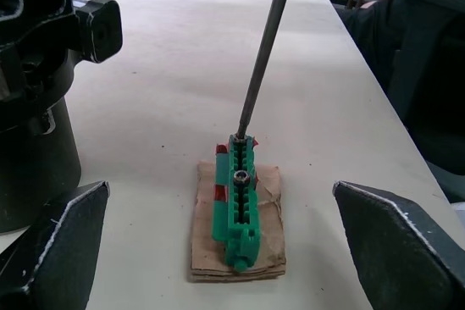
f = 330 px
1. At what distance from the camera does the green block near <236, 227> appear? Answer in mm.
90 millimetres
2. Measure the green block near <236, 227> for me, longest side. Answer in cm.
4.1 centimetres
